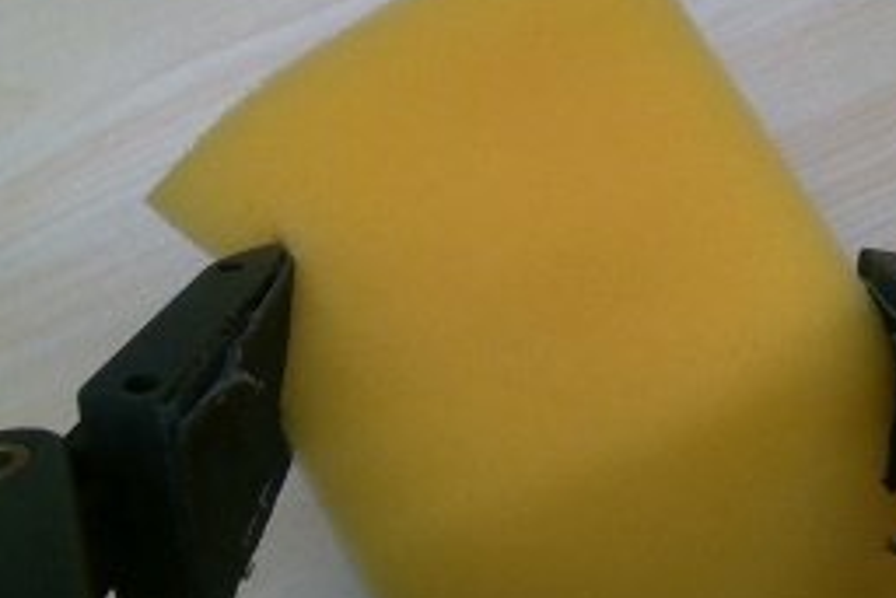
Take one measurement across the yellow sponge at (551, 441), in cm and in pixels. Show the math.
Physical size ≈ 7.1 cm
Endpoints: (359, 558), (846, 262)
Apparent size = sqrt((846 - 359)^2 + (558 - 262)^2) = 570 px
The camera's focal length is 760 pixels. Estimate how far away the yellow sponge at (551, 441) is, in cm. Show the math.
Distance from the camera = focal length * physical size / apparent size = 760 * 7.1 / 570 = 9.5 cm
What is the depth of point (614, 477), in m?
0.088
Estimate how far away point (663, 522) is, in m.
0.087
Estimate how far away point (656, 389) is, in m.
0.090
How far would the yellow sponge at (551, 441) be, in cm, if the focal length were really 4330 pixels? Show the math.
Distance from the camera = focal length * physical size / apparent size = 4330 * 7.1 / 570 = 53.9 cm
